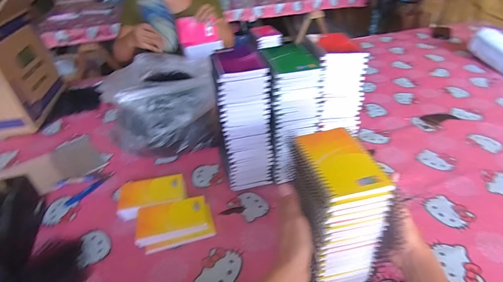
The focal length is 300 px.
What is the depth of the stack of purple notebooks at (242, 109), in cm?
62.6
